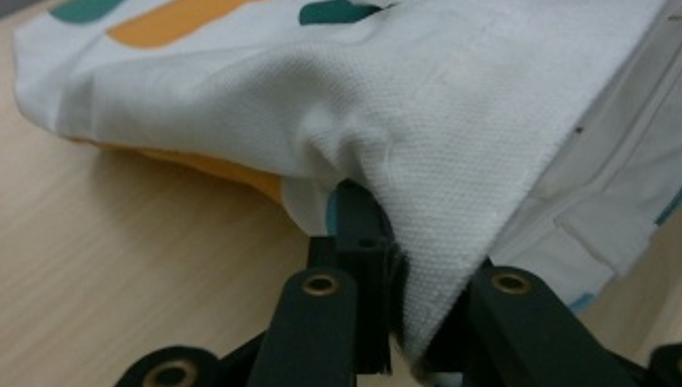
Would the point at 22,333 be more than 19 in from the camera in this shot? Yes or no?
no
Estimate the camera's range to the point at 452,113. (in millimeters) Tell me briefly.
The range from the camera to the point at 452,113 is 100 mm.
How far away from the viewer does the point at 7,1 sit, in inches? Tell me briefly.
The point at 7,1 is at a depth of 71.2 in.
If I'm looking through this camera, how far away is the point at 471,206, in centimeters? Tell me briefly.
Along the camera's viewing axis, the point at 471,206 is 8.8 cm out.
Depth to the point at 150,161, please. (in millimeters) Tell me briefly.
The point at 150,161 sits 293 mm from the camera.
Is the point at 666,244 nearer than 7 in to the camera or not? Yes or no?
no
